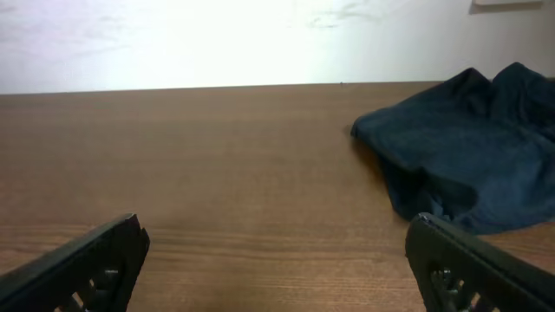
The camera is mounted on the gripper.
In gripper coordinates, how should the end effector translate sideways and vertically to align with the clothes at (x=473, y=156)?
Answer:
0.194 meters to the right, 0.044 meters down.
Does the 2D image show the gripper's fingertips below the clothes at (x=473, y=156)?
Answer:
Yes.
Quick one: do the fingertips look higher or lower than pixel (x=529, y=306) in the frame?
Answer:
Higher.
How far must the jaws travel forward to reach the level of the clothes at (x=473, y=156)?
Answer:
Roughly 0.179 meters.
